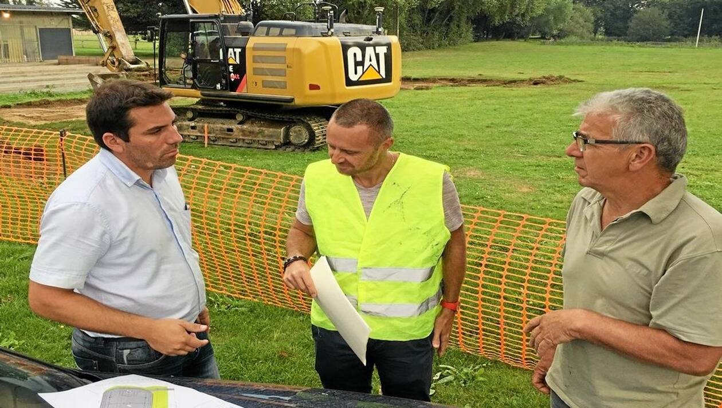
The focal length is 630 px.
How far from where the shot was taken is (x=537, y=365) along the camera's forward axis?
252 centimetres

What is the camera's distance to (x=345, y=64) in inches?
435

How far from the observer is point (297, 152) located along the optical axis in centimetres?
1189

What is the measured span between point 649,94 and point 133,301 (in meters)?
2.00

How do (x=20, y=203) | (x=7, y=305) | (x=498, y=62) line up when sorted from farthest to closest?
(x=498, y=62), (x=20, y=203), (x=7, y=305)

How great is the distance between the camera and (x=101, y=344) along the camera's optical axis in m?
2.54

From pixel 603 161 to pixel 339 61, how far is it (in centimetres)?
914

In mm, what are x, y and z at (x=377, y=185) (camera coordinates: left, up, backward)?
(-74, 79, -2748)

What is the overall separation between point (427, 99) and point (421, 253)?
1826cm

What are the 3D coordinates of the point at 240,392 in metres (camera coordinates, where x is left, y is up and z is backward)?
(0.44, -0.70, -2.32)

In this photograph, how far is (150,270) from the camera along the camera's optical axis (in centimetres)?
248

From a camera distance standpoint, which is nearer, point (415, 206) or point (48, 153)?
point (415, 206)

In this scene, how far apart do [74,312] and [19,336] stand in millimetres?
2898

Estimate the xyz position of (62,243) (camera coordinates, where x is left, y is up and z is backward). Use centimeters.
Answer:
(106, -14, -224)

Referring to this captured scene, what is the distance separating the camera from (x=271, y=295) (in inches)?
209

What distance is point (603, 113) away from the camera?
2.06 m

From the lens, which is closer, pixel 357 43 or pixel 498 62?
pixel 357 43

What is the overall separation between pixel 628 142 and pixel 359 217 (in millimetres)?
1138

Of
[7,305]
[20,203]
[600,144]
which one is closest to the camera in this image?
[600,144]

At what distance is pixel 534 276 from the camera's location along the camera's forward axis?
5688 millimetres

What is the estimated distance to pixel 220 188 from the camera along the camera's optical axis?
848 centimetres

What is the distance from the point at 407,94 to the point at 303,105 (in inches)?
443

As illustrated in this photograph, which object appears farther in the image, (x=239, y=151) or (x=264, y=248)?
(x=239, y=151)
